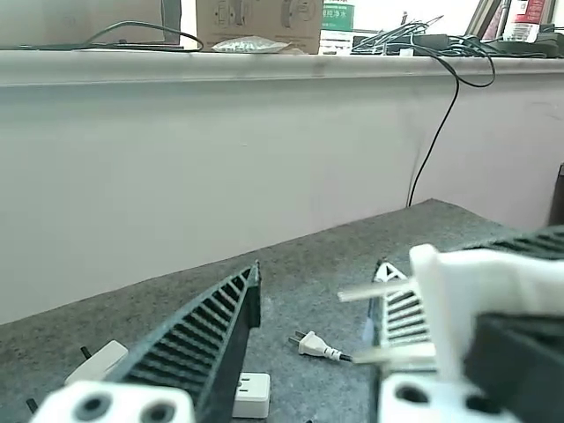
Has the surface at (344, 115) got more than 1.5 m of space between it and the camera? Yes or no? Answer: No
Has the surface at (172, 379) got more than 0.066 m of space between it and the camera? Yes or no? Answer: Yes
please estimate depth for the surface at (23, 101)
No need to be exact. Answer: ~0.39 m
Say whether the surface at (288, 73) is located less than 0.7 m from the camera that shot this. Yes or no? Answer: Yes
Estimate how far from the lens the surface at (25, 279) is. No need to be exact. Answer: ~0.45 m
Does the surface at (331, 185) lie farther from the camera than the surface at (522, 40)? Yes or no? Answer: No
